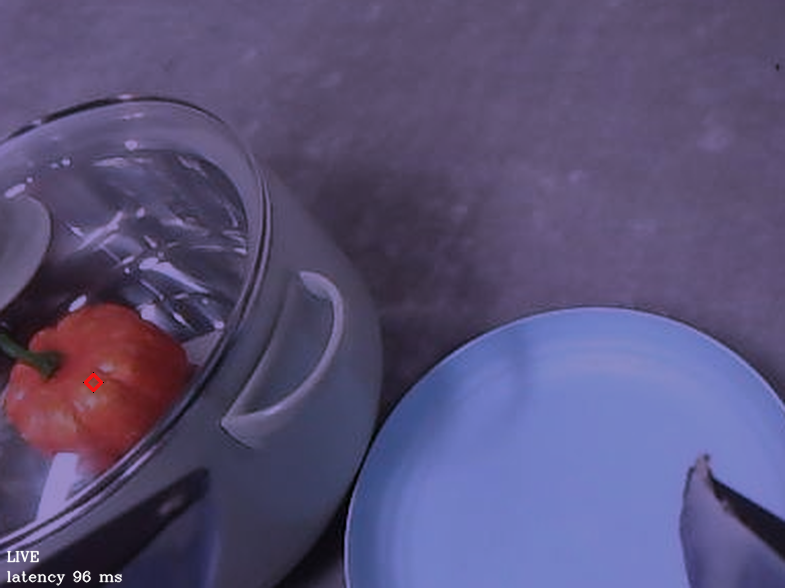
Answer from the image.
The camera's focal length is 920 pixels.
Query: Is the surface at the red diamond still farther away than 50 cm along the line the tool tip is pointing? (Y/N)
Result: N.
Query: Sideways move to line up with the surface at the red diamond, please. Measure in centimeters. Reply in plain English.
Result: From here, 15.6 cm left.
